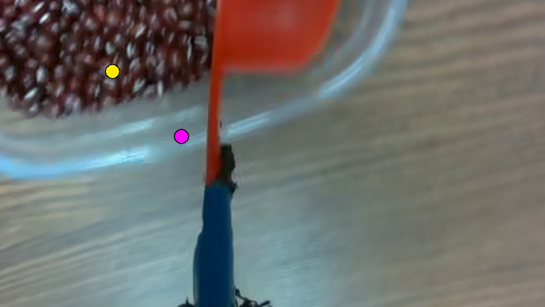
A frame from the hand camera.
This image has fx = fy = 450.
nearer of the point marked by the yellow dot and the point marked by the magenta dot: The point marked by the yellow dot.
